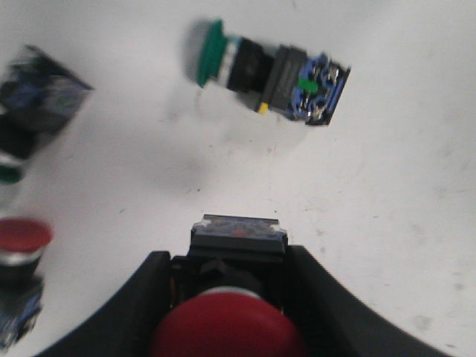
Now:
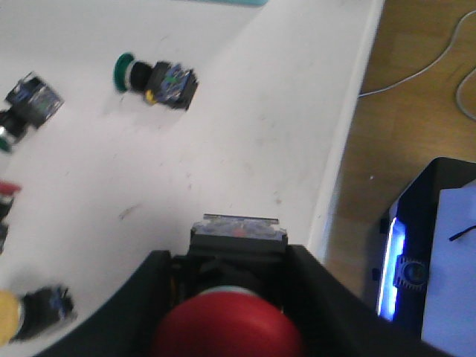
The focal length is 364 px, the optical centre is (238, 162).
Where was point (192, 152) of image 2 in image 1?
[326, 196]
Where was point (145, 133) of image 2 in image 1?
[245, 158]
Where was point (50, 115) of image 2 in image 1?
[74, 112]
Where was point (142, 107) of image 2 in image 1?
[237, 111]
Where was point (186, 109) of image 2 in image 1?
[320, 125]
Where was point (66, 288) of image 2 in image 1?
out of view
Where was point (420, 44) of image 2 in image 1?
out of view
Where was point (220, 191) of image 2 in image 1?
[371, 262]
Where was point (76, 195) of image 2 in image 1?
[140, 251]
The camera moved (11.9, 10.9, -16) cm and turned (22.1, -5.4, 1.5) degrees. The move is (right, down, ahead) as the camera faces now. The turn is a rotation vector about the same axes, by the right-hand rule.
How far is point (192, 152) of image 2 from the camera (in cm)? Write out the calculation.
Match in image 1: (326, 196)
Lens distortion: small
Corrected for the turn = (326, 196) rotated by (-22.1, 5.4, -1.5) degrees = (380, 351)
Disparity in y = 351 - 152 = 199 px
Pixels from centre = 351 - 162 = 189 px
Depth = (focal length · move down - pixels from centre · move ahead) / disparity = (364 · 10.9 - 189 · (-16)) / 199 = (3967.6 - (-3024)) / 199 = 6991.6 / 199 = 35.1 cm
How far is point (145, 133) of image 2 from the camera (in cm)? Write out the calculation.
Match in image 1: (245, 158)
Lens distortion: small
Corrected for the turn = (245, 158) rotated by (-22.1, 5.4, -1.5) degrees = (284, 305)
Disparity in y = 305 - 133 = 172 px
Pixels from centre = 305 - 162 = 143 px
Depth = (focal length · move down - pixels from centre · move ahead) / disparity = (364 · 10.9 - 143 · (-16)) / 172 = (3967.6 - (-2288)) / 172 = 6255.6 / 172 = 36.4 cm
